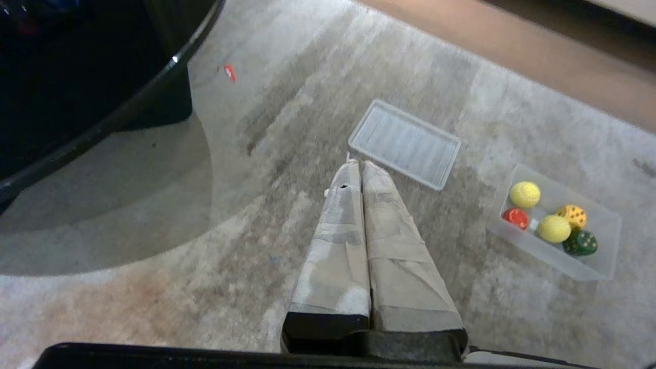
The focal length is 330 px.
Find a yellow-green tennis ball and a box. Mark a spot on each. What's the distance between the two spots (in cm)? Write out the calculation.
Yellow-green tennis ball: at (525, 191), depth ≈ 81.1 cm
Box: at (593, 267), depth ≈ 77.3 cm
Gap across the image ≈ 22.6 cm
Depth gap = 81.1 − 77.3 = 3.8 cm
Distance = √(gap across the image² + depth gap²) = √(22.6² + 3.8²) = 22.9 cm
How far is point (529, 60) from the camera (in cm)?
113.1
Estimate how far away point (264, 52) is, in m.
0.997
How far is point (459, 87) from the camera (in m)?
1.025
